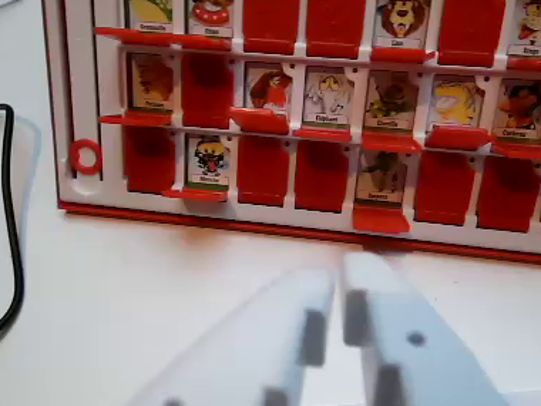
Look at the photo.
Depth to the surface at x=22, y=173, please.

Along the camera's viewing axis, the surface at x=22, y=173 is 31.3 centimetres out.

What's the distance to the surface at x=345, y=154 from the camera position?

Along the camera's viewing axis, the surface at x=345, y=154 is 25.5 centimetres out.

Judging by depth only, is the surface at x=232, y=108 nearer to the viewer than the surface at x=385, y=331?

No

How far does the surface at x=419, y=275 lie from the point of view of this shot?

Measured from the camera, the surface at x=419, y=275 is 26.0 centimetres away.

The surface at x=511, y=33 — depth?

The depth at the surface at x=511, y=33 is 22.7 centimetres.

Depth of the surface at x=12, y=254 from the viewer?

The surface at x=12, y=254 has a depth from the camera of 27.6 centimetres.

